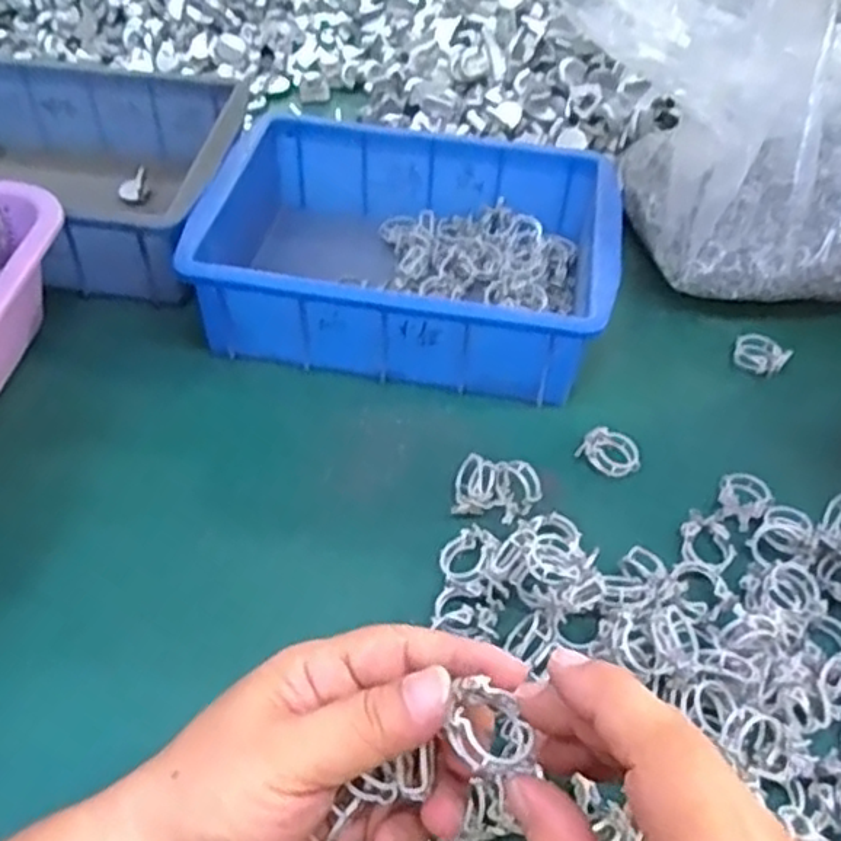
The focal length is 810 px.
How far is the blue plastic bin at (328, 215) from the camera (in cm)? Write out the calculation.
Endpoints: (183, 226), (617, 292)
Real size ≈ 27.6 cm
Size in the image = sqrt((617 - 183)^2 + (292 - 226)^2) = 439 px
Depth = focal length * real size / size in the image = 810 * 27.6 / 439 = 50.9 cm
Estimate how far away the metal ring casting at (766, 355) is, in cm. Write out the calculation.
Endpoints: (734, 342), (786, 364)
Real size ≈ 3.5 cm
Size in the image = sqrt((786 - 734)^2 + (364 - 342)^2) = 56 px
Depth = focal length * real size / size in the image = 810 * 3.5 / 56 = 50.6 cm
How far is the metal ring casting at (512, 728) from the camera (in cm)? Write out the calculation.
Endpoints: (487, 677), (487, 780)
Real size ≈ 3.1 cm
Size in the image = 780 - 677 = 103 px
Depth = focal length * real size / size in the image = 810 * 3.1 / 103 = 24.4 cm
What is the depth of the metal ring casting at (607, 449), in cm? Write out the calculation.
Endpoints: (583, 437), (639, 469)
Real size ≈ 3.6 cm
Size in the image = sqrt((639 - 583)^2 + (469 - 437)^2) = 64 px
Depth = focal length * real size / size in the image = 810 * 3.6 / 64 = 45.6 cm
